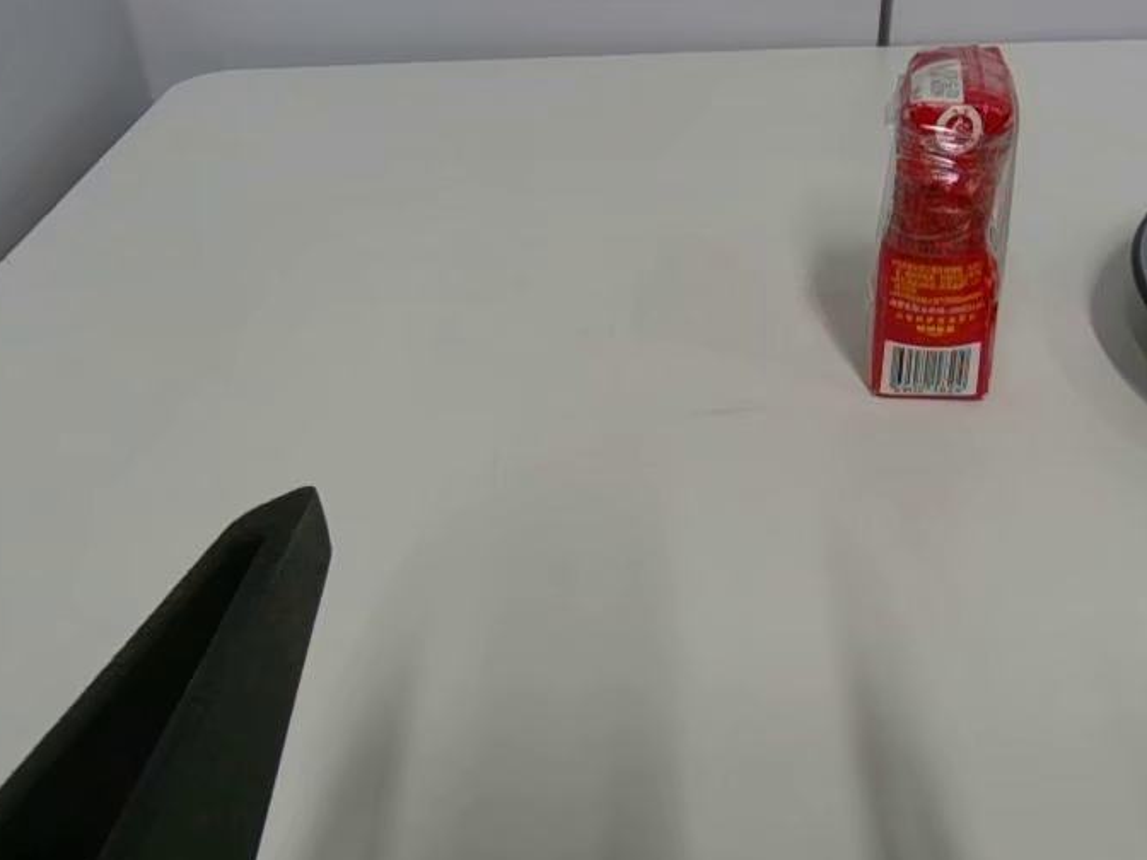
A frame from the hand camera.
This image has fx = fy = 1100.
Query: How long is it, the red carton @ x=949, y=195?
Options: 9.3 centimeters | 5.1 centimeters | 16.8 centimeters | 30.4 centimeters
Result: 9.3 centimeters
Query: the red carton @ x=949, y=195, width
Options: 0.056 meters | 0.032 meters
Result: 0.032 meters
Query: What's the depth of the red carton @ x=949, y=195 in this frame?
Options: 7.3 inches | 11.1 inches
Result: 11.1 inches
